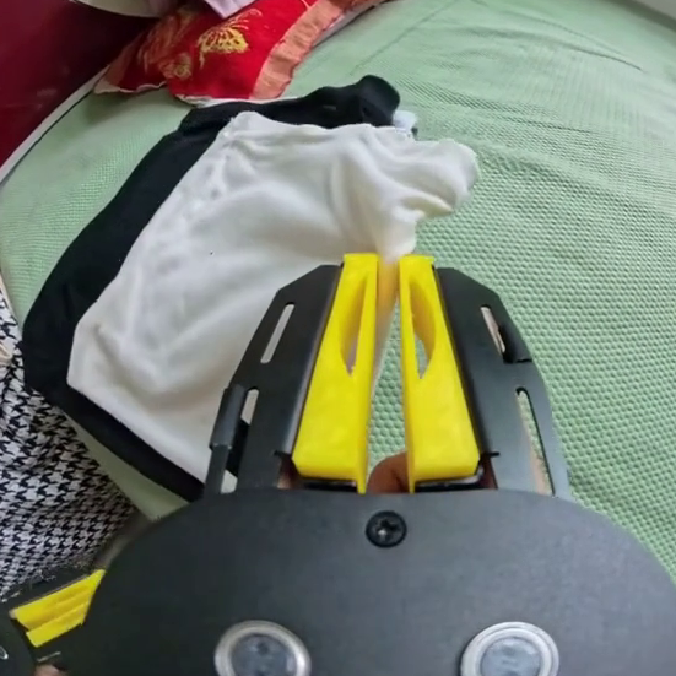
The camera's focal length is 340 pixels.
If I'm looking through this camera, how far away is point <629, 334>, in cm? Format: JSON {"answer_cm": 24.6}
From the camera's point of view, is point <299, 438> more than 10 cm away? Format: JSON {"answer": false}
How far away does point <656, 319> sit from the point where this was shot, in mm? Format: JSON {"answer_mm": 241}
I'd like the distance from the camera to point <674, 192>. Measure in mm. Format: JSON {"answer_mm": 268}
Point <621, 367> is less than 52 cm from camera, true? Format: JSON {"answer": true}
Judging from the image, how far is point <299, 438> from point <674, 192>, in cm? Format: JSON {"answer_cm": 51.1}
